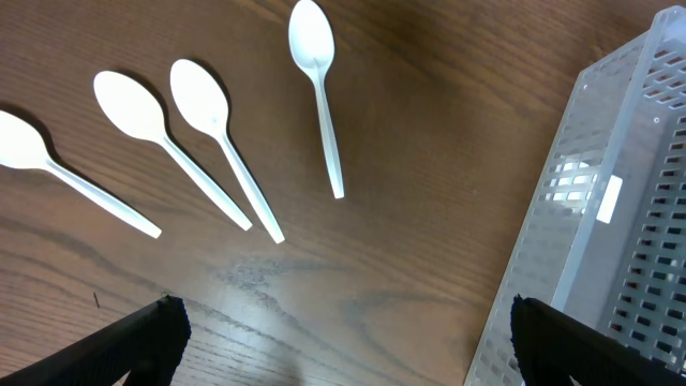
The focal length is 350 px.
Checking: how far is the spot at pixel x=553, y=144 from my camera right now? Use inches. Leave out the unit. 12.7
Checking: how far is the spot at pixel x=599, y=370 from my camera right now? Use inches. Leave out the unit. 2.5
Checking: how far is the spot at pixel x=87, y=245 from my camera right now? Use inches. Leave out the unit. 11.1
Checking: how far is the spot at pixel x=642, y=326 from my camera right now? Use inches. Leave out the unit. 11.3
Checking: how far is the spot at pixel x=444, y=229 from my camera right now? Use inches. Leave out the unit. 12.3
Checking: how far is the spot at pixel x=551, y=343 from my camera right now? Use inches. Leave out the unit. 3.0
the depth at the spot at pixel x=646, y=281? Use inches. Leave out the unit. 11.7
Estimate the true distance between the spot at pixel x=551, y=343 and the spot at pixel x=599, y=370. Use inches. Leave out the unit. 0.5
